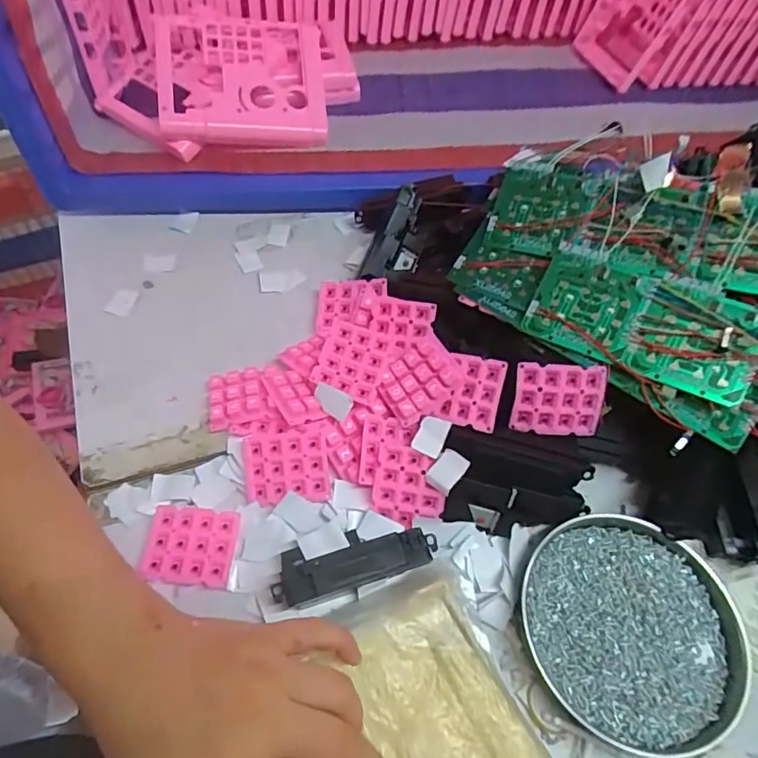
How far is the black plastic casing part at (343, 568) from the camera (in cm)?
33.2
